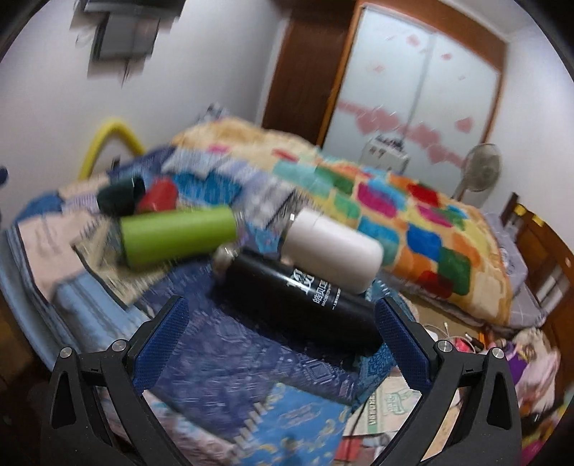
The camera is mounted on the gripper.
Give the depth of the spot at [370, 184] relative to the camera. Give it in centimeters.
77.3 cm, roughly.
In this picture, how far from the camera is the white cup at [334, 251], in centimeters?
Estimated at 27.8 cm.
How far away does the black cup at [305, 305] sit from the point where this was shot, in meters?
Approximately 0.214 m.
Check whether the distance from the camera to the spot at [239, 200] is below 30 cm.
nope
